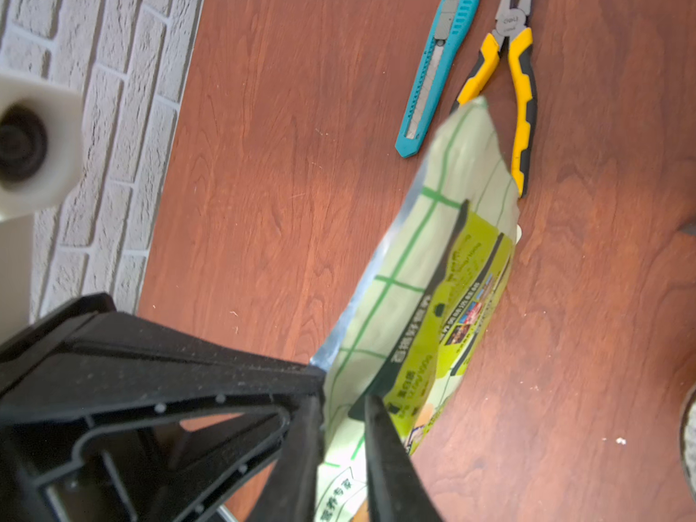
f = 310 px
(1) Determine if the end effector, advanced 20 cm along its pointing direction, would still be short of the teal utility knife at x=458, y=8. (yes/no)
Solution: yes
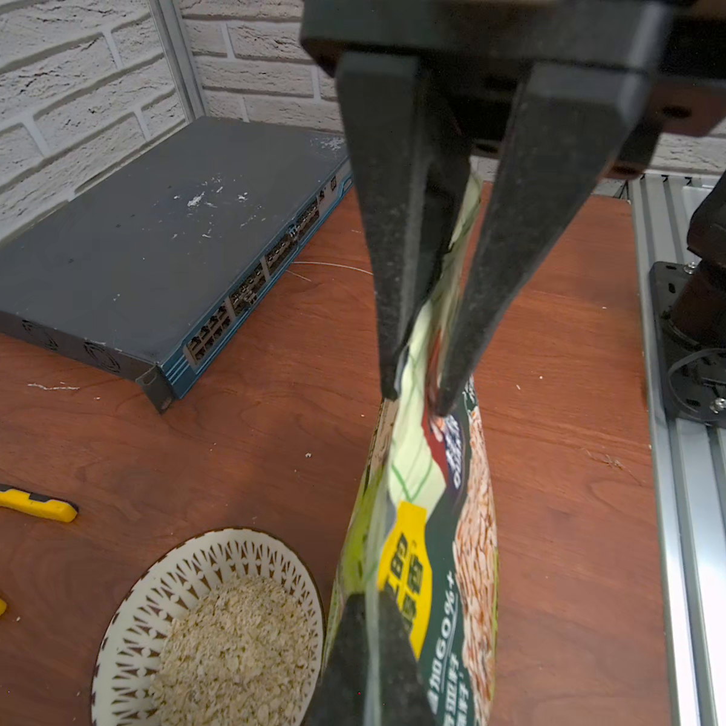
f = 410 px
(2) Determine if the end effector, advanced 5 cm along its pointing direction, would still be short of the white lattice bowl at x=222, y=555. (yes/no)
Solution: yes
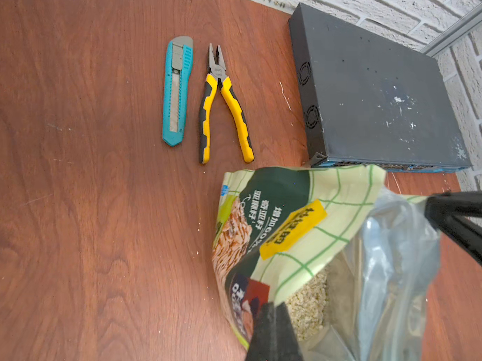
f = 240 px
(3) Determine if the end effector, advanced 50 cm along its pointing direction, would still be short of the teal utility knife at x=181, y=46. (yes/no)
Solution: no
